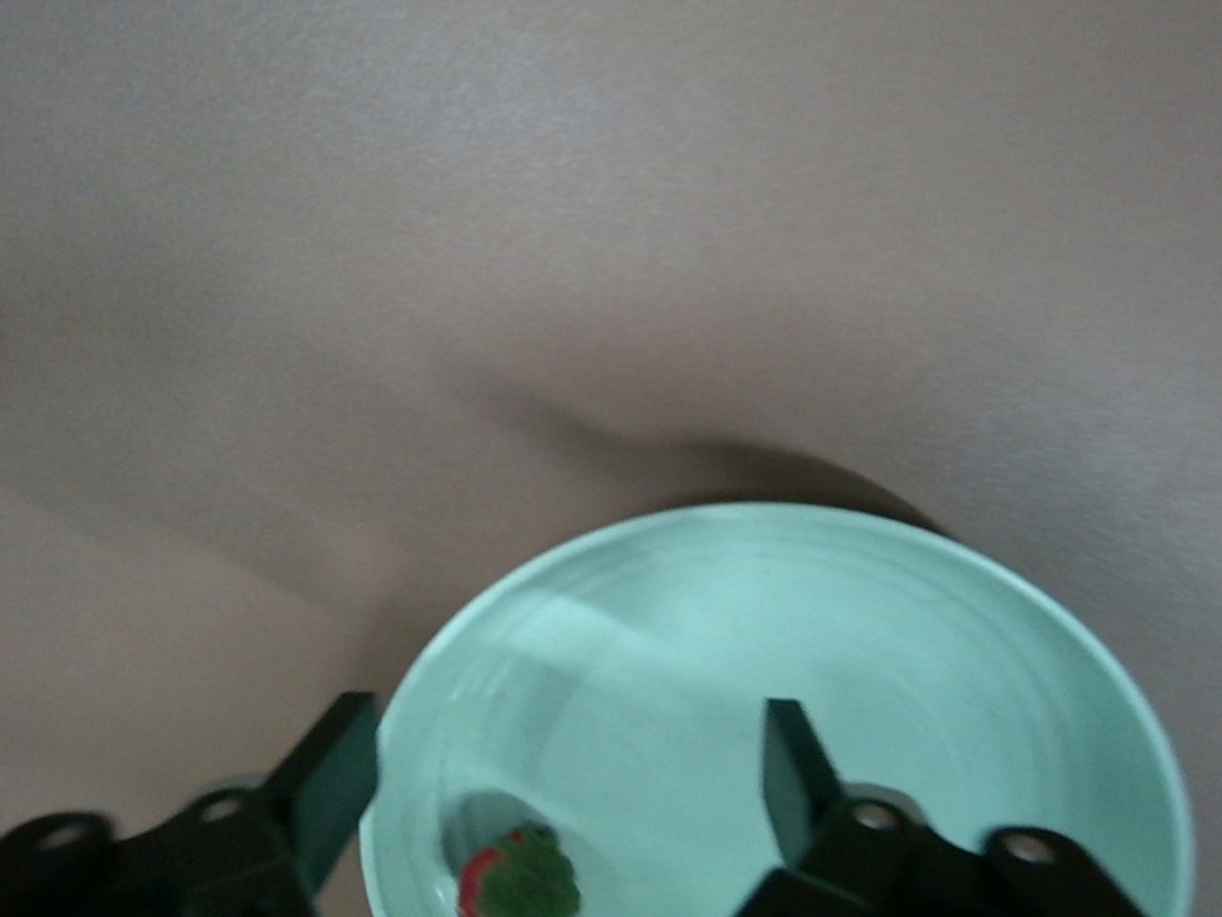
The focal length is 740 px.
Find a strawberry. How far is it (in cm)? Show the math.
Pixel: (520, 877)
Edge pixels: (463, 870), (571, 870)
Apparent span = 571 - 463 = 108 px
Physical span: about 2.9 cm
Depth = focal length * physical span / apparent span = 740 * 2.9 / 108 = 19.9 cm
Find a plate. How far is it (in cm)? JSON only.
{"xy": [587, 702], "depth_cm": 19.8}
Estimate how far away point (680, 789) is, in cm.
20.4
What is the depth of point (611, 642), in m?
0.192
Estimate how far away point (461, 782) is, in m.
0.201
